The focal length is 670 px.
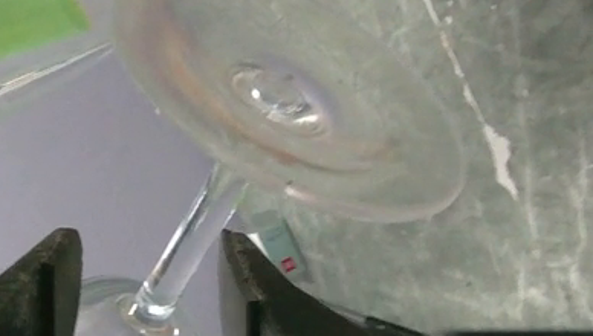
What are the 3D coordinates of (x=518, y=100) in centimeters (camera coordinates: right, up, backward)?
(9.4, 3.0, -30.9)

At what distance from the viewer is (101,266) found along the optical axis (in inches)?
30.26

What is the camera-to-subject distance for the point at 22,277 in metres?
0.10

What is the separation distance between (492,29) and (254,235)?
40.5cm

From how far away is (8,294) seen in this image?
9.4 centimetres

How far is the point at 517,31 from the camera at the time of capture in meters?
0.29

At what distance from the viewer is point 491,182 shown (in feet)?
1.16

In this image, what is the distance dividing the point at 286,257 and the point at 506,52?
15.72 inches

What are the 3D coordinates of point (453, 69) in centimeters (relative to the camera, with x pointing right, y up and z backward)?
(7.3, 4.8, -33.8)

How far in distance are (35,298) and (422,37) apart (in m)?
0.28

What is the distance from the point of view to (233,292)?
11.4 centimetres

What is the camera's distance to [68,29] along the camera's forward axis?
0.18m

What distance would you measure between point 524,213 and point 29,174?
0.59 m

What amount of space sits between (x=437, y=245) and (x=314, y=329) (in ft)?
1.15

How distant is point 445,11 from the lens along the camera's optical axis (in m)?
0.32

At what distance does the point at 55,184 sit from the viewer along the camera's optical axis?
75.6 cm

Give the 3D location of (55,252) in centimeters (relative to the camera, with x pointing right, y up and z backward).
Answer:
(-4.4, -1.6, -11.5)
